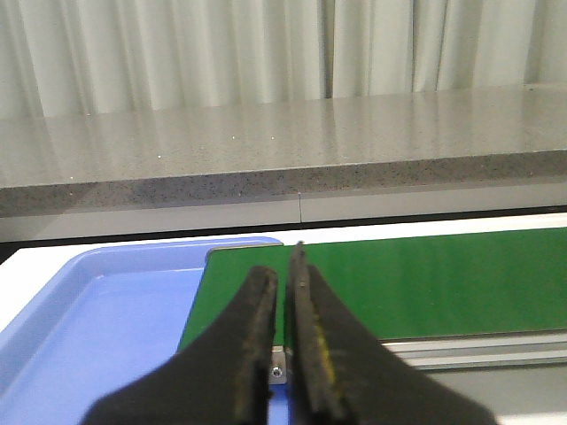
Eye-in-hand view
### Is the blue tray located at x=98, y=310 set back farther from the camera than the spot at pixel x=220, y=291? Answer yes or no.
Yes.

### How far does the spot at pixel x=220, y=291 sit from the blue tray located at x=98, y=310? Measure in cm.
About 17.8 cm, straight-line.

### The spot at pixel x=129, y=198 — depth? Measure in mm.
About 612 mm from the camera.

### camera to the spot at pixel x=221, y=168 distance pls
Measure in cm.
About 62.1 cm.

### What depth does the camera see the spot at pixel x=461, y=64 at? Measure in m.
The depth is 1.142 m.

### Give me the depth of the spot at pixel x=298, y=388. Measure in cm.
About 8.7 cm.

